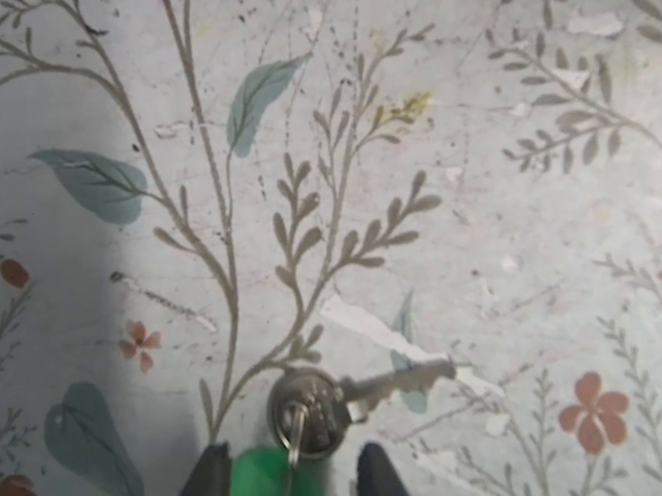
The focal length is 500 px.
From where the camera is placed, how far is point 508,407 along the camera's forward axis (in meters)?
0.12

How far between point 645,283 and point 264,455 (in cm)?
8.9

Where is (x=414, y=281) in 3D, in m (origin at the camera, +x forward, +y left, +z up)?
(0.116, -0.018, -0.006)

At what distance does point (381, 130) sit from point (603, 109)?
1.85 inches

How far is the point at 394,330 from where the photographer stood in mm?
117

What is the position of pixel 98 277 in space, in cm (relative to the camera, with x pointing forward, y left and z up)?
(12.3, 5.8, -0.7)

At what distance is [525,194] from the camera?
0.11m

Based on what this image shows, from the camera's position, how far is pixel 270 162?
0.12m

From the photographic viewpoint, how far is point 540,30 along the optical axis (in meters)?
0.11

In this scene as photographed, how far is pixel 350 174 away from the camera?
4.56 inches

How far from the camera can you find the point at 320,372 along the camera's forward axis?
119mm

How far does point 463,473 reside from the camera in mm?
118

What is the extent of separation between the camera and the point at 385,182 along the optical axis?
0.379 ft

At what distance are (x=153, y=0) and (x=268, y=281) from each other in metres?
0.07

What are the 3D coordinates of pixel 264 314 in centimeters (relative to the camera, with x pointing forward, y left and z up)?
(12.0, 1.6, -1.4)

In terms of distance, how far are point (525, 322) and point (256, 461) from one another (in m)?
0.07

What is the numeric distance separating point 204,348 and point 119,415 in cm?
2.7

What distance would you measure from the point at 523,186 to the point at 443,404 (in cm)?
4.8
